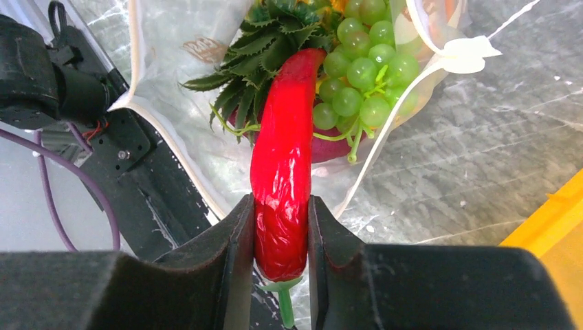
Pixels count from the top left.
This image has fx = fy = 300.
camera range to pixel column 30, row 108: 26 centimetres.
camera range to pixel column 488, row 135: 29 centimetres.
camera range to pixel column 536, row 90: 28 centimetres.
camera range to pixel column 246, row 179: 34 centimetres.
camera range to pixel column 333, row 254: 7 centimetres.
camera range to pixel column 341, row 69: 19 centimetres.
